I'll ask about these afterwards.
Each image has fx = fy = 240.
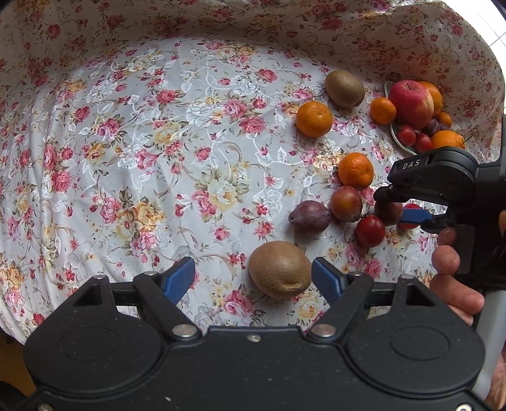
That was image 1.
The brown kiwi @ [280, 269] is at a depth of 7.2 inches.
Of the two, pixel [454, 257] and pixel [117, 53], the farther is pixel [117, 53].
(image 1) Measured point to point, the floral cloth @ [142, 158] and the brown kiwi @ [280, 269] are 6.8 inches apart.
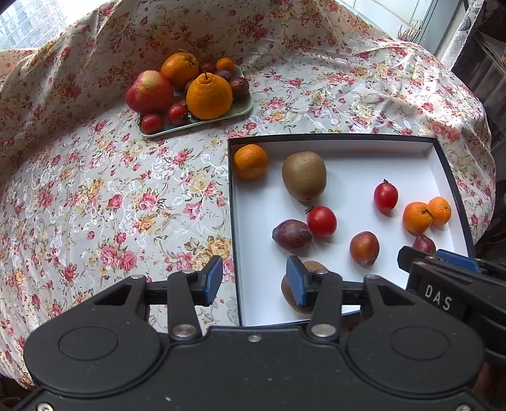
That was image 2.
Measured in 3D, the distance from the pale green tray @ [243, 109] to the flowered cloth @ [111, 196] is 9.5 inches.
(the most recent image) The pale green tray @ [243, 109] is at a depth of 13.7 inches.
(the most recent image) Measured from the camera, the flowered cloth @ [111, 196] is 11.6 inches away.
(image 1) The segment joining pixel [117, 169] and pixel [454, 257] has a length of 12.0 inches.
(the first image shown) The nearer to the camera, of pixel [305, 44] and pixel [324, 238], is pixel [324, 238].
